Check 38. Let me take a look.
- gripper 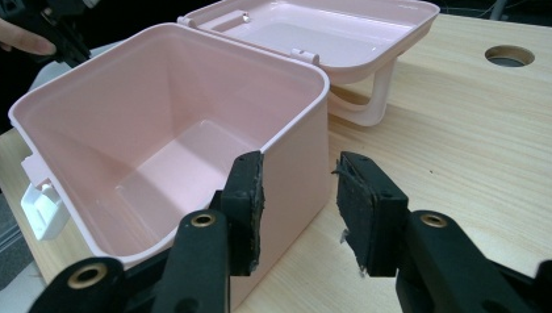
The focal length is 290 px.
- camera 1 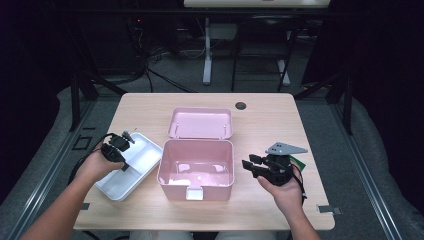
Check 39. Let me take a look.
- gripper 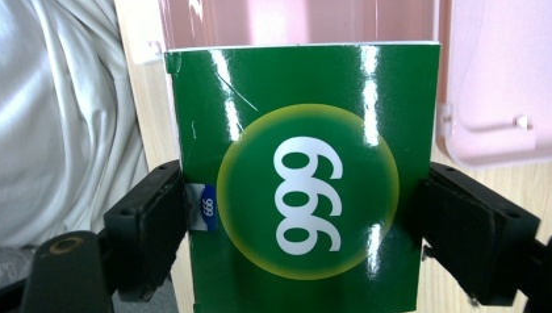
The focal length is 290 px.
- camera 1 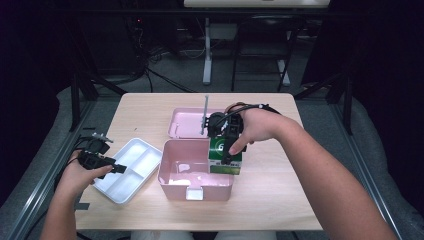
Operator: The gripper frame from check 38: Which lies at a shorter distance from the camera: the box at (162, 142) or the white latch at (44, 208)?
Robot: That's the white latch.
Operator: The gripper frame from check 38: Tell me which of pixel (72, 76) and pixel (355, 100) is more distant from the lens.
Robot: Pixel (355, 100) is farther.
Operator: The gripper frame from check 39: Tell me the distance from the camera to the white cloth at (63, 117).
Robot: About 0.314 m from the camera.
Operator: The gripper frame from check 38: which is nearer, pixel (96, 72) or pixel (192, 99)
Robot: Pixel (96, 72), by the look of it.
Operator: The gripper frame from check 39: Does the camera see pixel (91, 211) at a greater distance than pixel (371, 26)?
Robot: Yes.
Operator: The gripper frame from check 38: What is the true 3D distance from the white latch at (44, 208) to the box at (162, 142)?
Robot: Straight line: 0.174 m.
